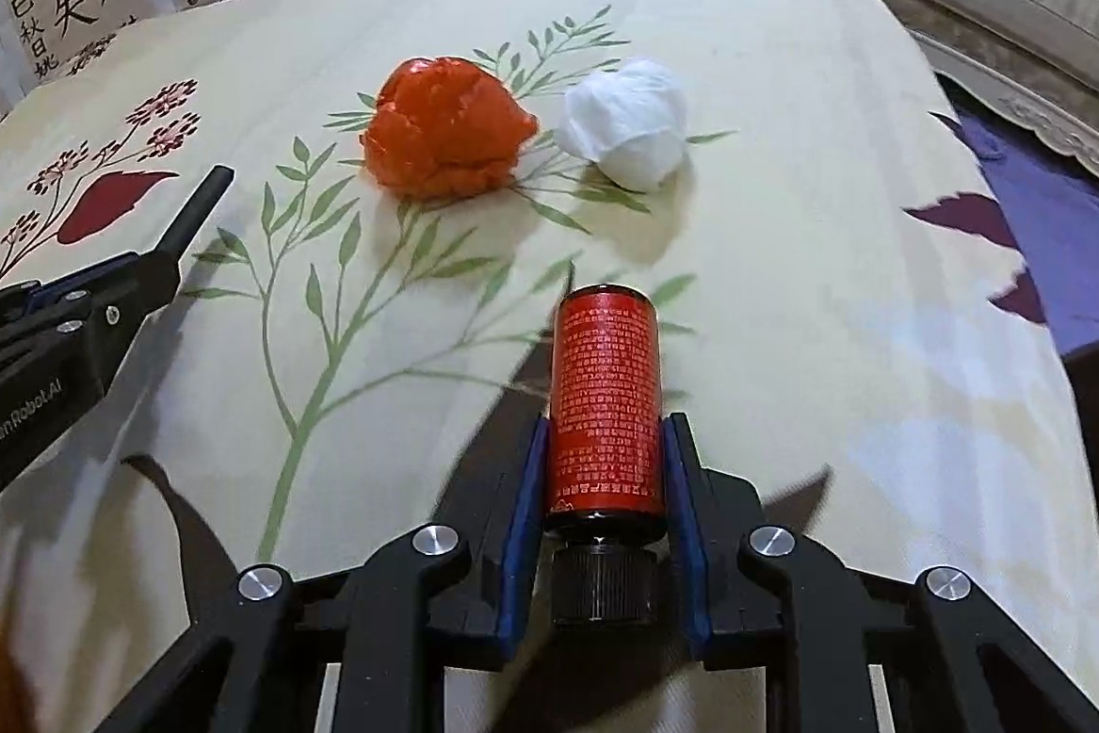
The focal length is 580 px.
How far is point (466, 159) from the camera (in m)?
0.175
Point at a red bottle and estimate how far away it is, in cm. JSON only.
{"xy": [606, 407], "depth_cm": 11.0}
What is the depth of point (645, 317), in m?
0.126
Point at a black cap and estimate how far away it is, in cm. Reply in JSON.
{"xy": [604, 586], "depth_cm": 9.4}
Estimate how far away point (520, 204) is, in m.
0.190
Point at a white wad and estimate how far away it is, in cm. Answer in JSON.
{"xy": [630, 124], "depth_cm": 16.9}
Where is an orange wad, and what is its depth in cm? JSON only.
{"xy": [446, 134], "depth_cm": 16.8}
